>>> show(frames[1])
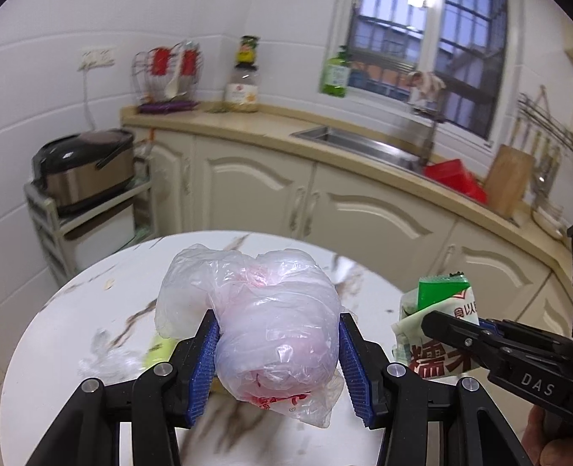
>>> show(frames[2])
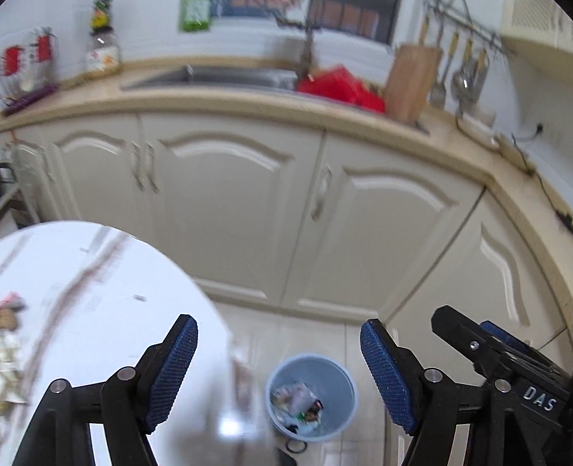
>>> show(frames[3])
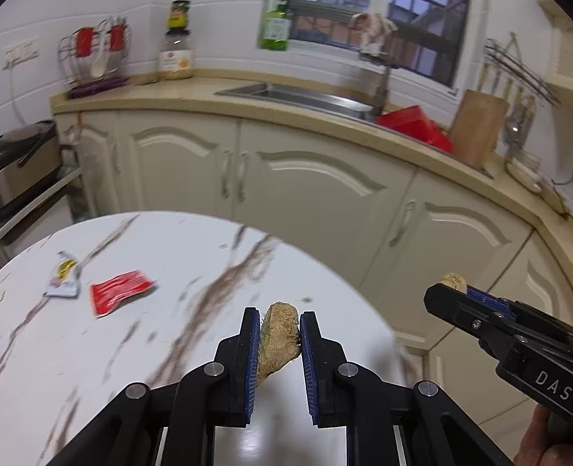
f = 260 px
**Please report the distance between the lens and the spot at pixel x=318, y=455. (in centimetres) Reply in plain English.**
I'd say 15.7 cm.

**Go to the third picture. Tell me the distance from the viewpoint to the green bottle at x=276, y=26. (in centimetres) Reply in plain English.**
92.2 cm or so.

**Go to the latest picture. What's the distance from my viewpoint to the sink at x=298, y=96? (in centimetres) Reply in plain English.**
Around 98.9 cm.

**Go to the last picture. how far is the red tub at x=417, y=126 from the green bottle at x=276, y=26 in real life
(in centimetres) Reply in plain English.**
It's about 74.3 cm.

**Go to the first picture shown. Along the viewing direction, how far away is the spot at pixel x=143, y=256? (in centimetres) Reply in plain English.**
39.2 cm or so.

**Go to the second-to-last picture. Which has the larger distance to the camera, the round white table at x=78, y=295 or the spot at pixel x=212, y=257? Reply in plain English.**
I'd go with the spot at pixel x=212, y=257.

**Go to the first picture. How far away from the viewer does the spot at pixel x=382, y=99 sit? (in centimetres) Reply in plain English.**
It's about 118.6 cm away.

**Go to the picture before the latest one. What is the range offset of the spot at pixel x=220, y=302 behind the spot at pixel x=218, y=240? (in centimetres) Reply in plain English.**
The gap is 28.0 cm.

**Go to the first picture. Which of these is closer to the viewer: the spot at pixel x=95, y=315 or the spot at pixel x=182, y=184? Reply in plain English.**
Should be the spot at pixel x=95, y=315.

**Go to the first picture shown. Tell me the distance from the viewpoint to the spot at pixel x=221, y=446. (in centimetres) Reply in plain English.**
18.4 cm, roughly.

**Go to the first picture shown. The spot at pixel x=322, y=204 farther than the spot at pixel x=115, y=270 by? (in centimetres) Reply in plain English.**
Something like 48.1 cm.

